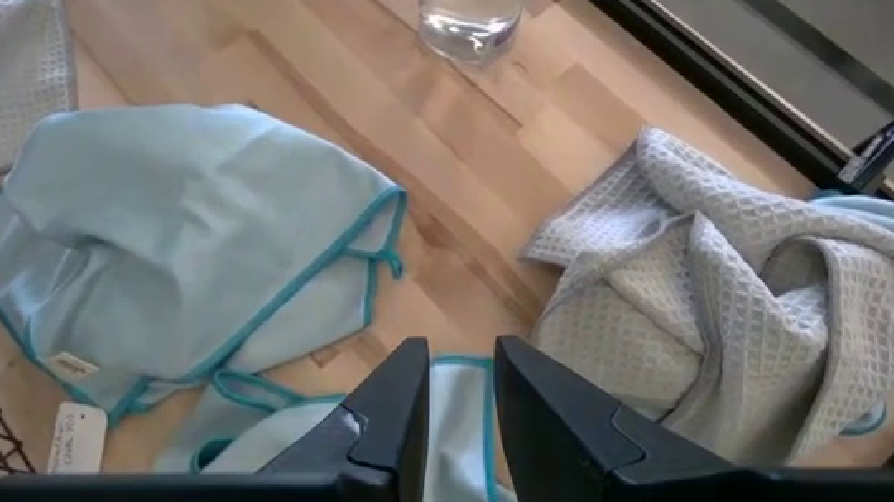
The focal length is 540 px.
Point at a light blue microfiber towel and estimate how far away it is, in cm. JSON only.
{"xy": [181, 236], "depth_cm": 32.8}
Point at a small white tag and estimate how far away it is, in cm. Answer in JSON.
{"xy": [78, 443], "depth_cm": 34.7}
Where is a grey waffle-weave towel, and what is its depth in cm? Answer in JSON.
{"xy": [747, 310], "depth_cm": 27.8}
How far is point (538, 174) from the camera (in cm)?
40.4
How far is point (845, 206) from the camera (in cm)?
35.3
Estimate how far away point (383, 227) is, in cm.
38.6
